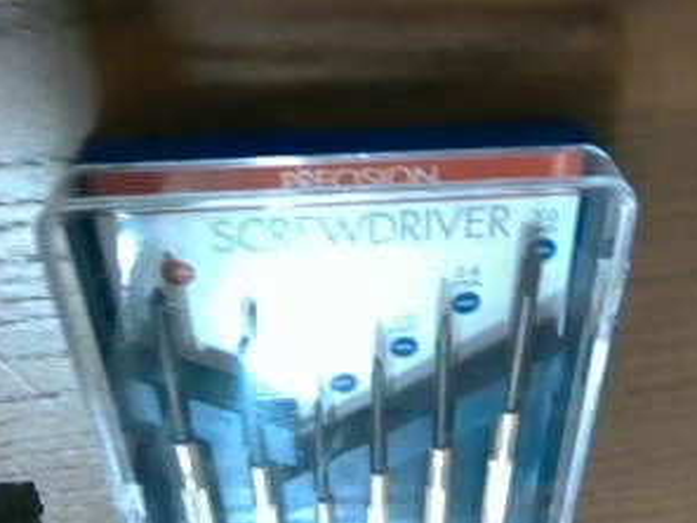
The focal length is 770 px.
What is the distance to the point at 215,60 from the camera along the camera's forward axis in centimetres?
9.5

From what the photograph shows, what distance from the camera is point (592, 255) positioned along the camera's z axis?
10.7 cm

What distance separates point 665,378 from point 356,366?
0.181 feet

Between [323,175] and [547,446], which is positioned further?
[547,446]

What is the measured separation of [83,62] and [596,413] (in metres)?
0.099

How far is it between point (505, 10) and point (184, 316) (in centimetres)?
6.0

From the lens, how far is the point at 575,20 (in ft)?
0.308

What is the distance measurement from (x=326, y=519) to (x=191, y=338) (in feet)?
0.144

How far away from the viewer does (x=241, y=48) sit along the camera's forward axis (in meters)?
0.094

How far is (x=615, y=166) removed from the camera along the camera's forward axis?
0.345 feet

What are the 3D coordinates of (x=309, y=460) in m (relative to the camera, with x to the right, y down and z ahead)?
(-0.006, 0.033, 0.126)

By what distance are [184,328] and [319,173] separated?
31mm

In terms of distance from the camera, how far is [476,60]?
96 mm

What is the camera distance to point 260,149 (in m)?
0.100

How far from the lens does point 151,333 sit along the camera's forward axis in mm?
111

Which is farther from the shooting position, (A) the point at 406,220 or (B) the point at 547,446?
(B) the point at 547,446

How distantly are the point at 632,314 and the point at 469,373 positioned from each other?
0.028 m

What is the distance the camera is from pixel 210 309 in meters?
0.110

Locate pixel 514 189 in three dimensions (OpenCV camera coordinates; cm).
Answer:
(2.2, -1.0, 10.1)

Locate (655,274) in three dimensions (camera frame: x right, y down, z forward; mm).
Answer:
(48, 2, 116)

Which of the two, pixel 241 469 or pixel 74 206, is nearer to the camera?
pixel 74 206
